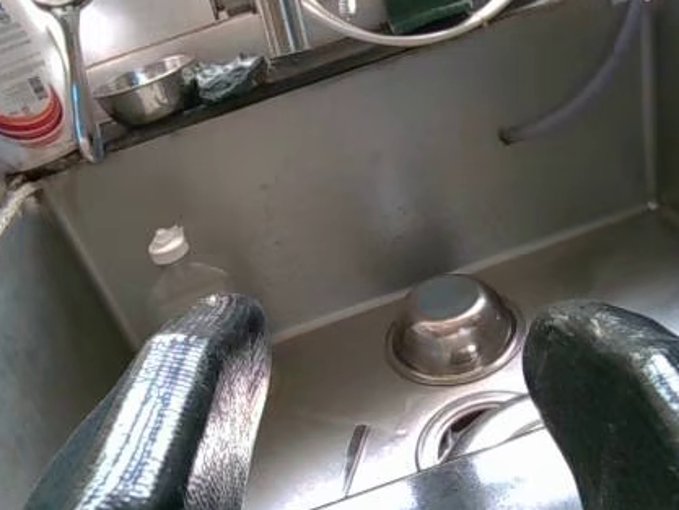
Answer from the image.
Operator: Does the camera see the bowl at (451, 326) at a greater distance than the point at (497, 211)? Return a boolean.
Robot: false
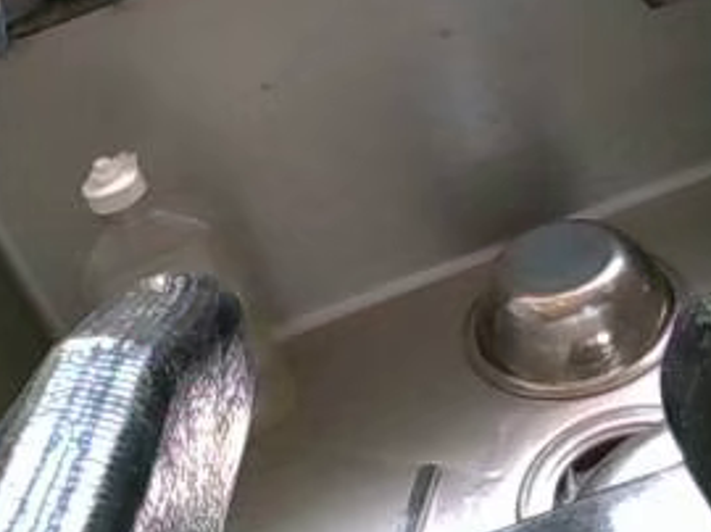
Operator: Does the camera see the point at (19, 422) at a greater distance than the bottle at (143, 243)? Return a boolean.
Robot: false
